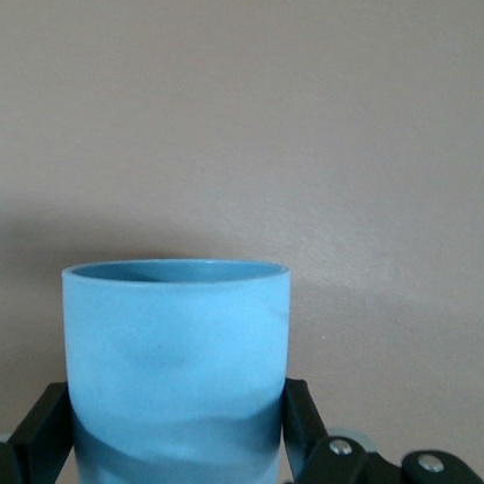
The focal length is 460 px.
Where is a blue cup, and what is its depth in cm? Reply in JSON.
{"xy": [177, 342], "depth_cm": 11.7}
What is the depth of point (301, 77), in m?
0.268
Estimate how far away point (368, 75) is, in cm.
26.9
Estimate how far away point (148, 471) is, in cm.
12.1
